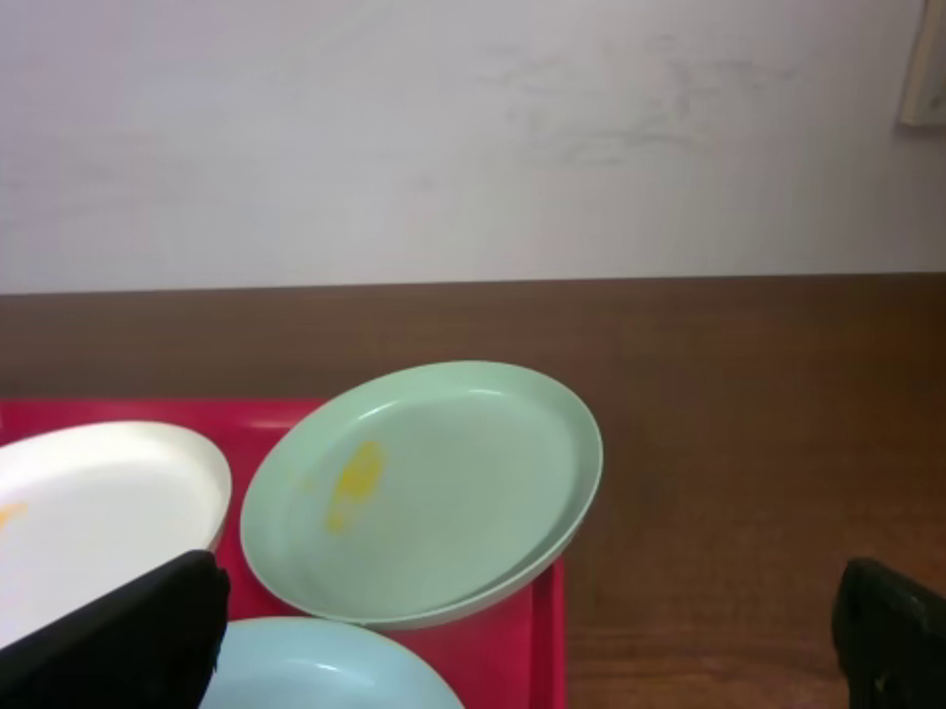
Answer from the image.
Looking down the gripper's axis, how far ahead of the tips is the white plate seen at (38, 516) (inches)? 8.0
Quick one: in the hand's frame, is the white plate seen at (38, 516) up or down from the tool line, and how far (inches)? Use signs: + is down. 6.1
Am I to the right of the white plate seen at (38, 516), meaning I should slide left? Yep
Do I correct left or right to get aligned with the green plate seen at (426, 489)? left
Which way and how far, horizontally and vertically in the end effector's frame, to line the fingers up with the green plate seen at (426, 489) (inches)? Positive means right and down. -2.2, 5.6
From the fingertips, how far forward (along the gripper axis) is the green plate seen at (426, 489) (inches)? 8.4
